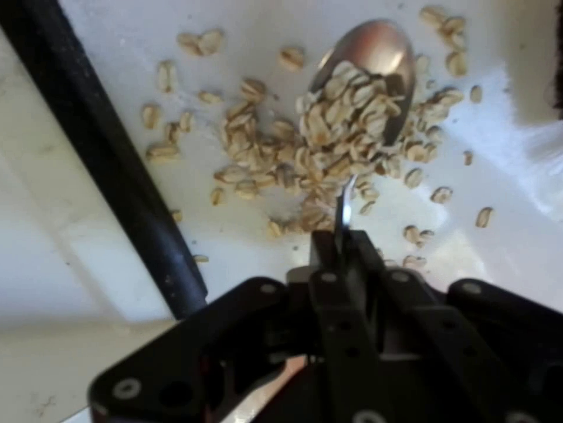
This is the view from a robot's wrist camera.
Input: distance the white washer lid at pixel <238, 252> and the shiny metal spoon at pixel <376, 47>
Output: 96 mm.
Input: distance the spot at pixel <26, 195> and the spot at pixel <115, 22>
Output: 72 mm.
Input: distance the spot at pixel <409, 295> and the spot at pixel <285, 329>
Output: 35 mm.
